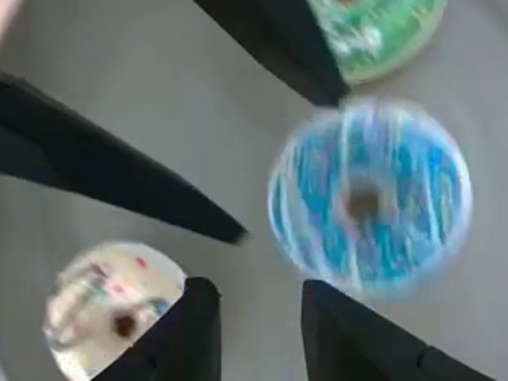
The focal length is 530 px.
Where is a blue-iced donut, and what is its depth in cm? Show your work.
Pixel: (368, 179)
Edge pixels: (275, 232), (466, 168)
Size in pixels = sqrt((466 - 275)^2 + (232 - 168)^2) = 201 px
Physical size: about 4.9 cm
Distance = focal length * physical size / size in pixels = 530 * 4.9 / 201 = 12.9 cm
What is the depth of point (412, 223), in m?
0.128
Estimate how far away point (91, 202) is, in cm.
17.4
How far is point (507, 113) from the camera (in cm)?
13.2
